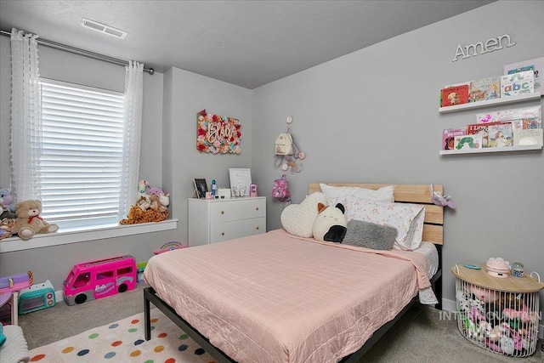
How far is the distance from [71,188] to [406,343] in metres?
3.42

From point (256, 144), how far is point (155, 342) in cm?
288

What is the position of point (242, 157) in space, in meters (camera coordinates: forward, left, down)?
(4.17, 0.45, -0.36)

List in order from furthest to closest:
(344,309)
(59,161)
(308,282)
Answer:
1. (59,161)
2. (308,282)
3. (344,309)

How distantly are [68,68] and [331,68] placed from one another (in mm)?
2853

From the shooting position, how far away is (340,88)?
3.11 m

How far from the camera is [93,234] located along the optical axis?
2812 mm

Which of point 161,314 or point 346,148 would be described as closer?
point 161,314

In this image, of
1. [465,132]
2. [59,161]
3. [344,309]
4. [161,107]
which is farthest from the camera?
[161,107]

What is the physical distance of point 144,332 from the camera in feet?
6.53

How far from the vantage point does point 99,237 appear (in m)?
2.85

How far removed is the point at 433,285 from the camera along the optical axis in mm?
2281

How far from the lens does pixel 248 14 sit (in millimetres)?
2279

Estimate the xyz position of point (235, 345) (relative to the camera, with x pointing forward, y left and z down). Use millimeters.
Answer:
(1228, 166, 739)

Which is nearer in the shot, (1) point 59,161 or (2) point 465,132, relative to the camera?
(2) point 465,132

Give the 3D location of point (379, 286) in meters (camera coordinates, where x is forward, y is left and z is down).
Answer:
(1.54, -0.61, 0.59)

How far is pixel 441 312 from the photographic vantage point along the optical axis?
90.7 inches

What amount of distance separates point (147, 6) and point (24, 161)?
72.4 inches

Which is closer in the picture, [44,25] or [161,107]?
[44,25]

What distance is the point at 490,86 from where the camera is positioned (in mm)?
2092

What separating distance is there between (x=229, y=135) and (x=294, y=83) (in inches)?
45.4

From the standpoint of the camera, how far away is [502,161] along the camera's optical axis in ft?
6.84

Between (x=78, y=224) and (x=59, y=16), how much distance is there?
6.52 ft
